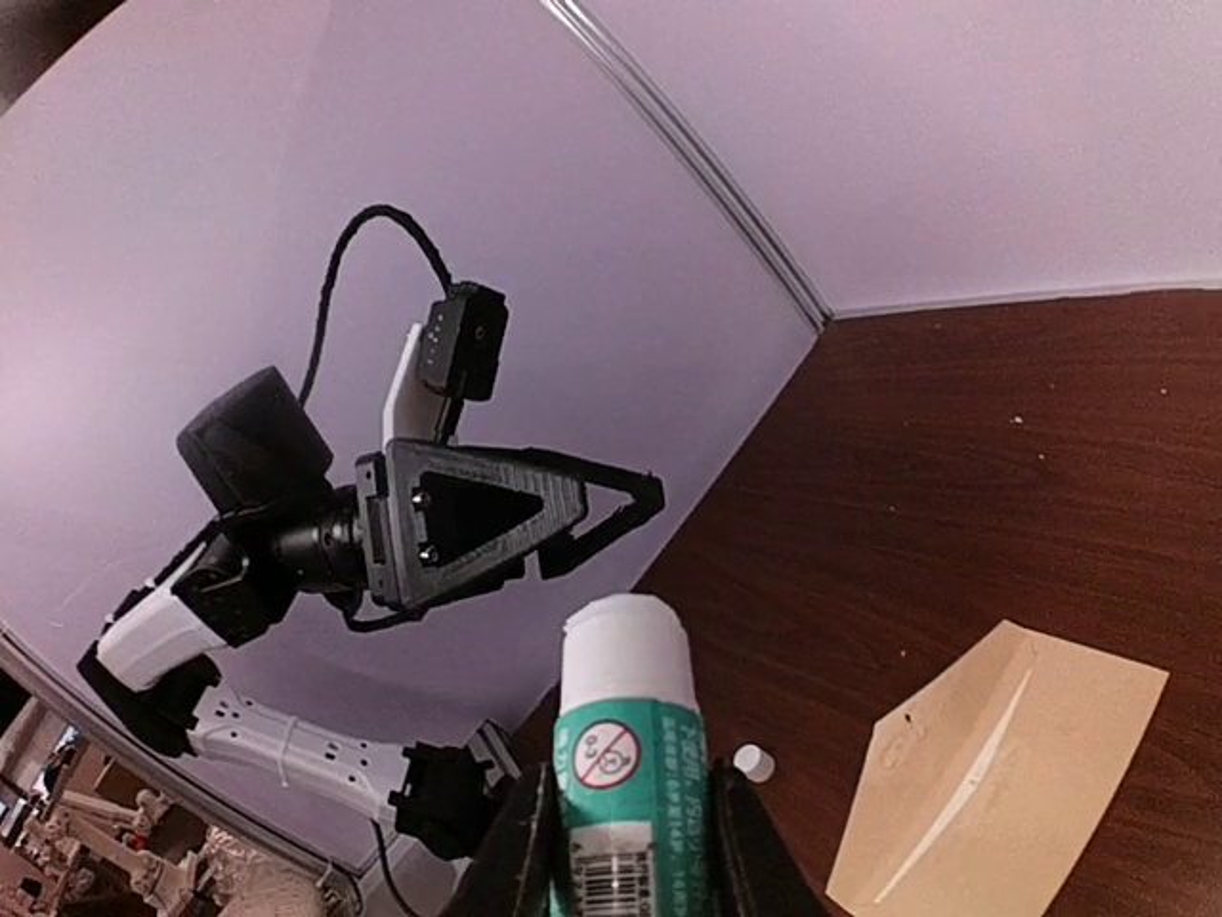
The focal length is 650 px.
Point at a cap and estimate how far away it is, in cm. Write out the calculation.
Position in the image: (625, 640)
Edge pixels: (564, 655), (688, 651)
Size in the image = sqrt((688 - 564)^2 + (655 - 651)^2) = 124 px
True size: about 1.9 cm
Depth = focal length * true size / size in the image = 650 * 1.9 / 124 = 10.0 cm
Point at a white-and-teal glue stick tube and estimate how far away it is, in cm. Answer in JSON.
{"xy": [631, 726], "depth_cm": 8.3}
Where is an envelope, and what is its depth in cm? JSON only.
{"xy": [990, 774], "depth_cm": 32.0}
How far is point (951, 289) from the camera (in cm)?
69.7
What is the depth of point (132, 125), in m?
0.49
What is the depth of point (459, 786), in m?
0.49
